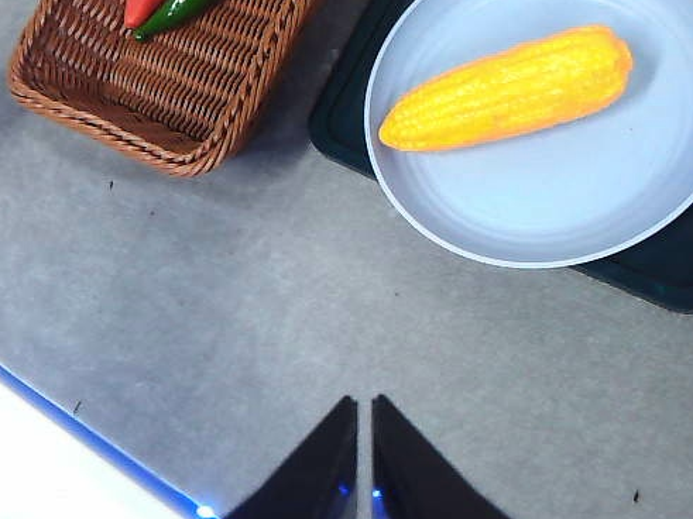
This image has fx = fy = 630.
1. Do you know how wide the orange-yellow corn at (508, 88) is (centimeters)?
Just about 4.4 cm.
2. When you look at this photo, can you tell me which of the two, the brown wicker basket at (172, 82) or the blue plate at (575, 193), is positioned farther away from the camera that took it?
The brown wicker basket, I'd say.
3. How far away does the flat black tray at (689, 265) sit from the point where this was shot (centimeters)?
That's 33.0 cm.
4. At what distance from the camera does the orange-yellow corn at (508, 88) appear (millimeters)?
Approximately 335 mm.
